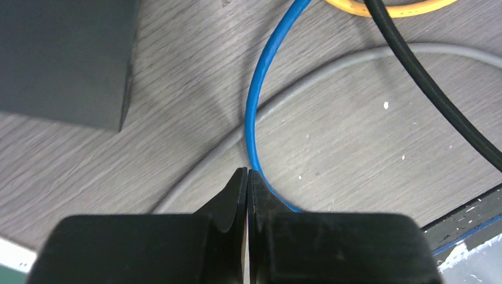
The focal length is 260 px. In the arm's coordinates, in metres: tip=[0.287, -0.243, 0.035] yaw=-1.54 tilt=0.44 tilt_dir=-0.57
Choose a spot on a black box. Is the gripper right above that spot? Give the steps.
Black box: at (68, 38)
Spot straight below the gripper: (236, 153)
Error right in the image ≈ -0.069 m
Error up in the image ≈ 0.076 m
Image right, in the arm's axes = (cos(yaw), sin(yaw)) = (cos(-1.54), sin(-1.54)) = (0.031, -1.000)
Image up, in the arm's axes = (-sin(yaw), cos(yaw)) = (1.000, 0.031)
Move = error right × image right + error up × image up = -0.069 × (0.031, -1.000) + 0.076 × (1.000, 0.031) = (0.074, 0.071) m
Goal = tip + move = (0.287, -0.243) + (0.074, 0.071) = (0.361, -0.172) m
Distance to move = √(0.074² + 0.071²) = 0.103 m
Lined up (within 0.02 m)? 0.103 ≥ 0.02, so no
